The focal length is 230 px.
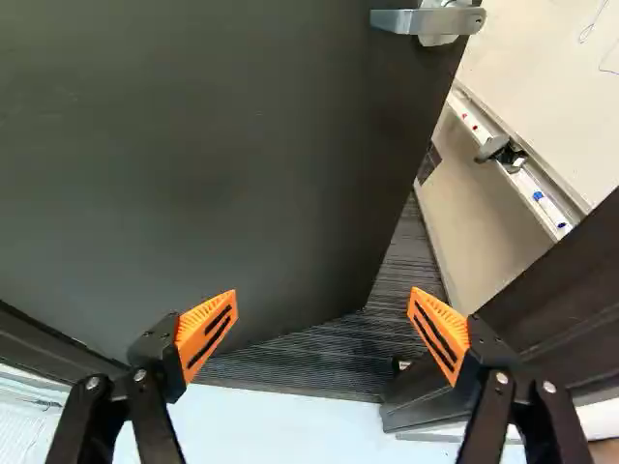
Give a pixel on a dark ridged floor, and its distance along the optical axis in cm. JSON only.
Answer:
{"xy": [329, 353], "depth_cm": 96.1}

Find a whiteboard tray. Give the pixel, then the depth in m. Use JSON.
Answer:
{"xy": [522, 179], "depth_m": 0.651}

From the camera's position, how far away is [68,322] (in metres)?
0.554

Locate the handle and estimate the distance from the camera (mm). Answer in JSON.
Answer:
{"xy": [430, 19], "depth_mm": 278}

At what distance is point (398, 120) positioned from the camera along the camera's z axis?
425 mm

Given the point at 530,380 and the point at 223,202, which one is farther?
the point at 223,202

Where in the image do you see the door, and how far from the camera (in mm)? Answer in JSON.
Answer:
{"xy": [222, 164], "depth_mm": 387}

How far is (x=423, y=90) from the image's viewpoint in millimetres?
397

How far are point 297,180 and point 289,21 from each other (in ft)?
0.753

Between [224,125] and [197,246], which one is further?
[197,246]

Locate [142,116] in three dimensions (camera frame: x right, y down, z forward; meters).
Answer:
(-0.235, -0.169, 0.306)

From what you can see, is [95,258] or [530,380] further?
[95,258]

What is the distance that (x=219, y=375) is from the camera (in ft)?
2.949

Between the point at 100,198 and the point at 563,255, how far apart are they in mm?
630

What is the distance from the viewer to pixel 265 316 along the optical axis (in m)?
0.823

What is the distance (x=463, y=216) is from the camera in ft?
3.679

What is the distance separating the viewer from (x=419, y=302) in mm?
168

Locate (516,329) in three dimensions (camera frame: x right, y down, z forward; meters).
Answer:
(0.243, 0.106, 0.279)

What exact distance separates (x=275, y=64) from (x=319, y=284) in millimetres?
616

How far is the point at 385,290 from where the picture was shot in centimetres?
115.9

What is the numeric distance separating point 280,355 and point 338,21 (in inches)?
39.87
